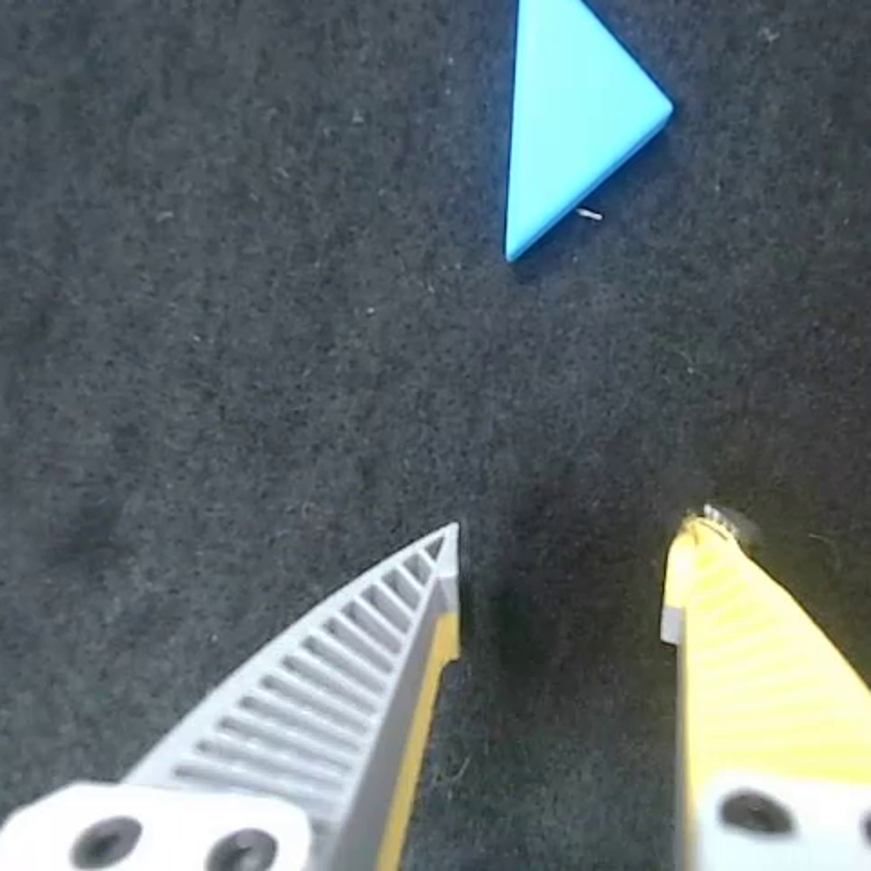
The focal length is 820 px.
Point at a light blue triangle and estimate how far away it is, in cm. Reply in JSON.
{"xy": [576, 113], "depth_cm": 13.1}
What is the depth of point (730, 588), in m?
0.106
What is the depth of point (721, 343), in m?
0.137
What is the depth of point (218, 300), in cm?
14.0
